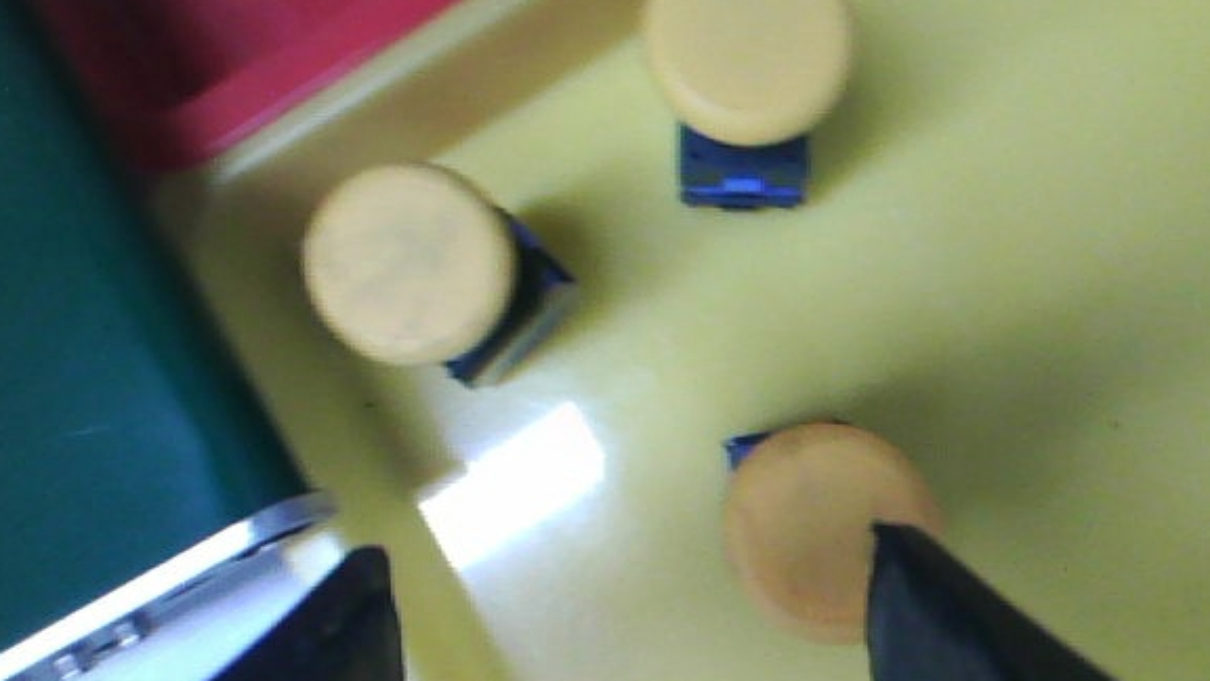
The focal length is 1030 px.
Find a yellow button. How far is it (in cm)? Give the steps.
Position in the image: (748, 24)
Opposite edges: (645, 37), (853, 37)
Span in pixels = 853 − 645 = 208 px
Physical span ≈ 3.7 cm
Distance = focal length × physical span / span in pixels = 1030 × 3.7 / 208 = 18.3 cm
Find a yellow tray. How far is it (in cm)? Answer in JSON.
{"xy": [1034, 276], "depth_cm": 25.4}
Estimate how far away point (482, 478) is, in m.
0.26
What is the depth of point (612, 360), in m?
0.26
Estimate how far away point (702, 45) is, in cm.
18.7
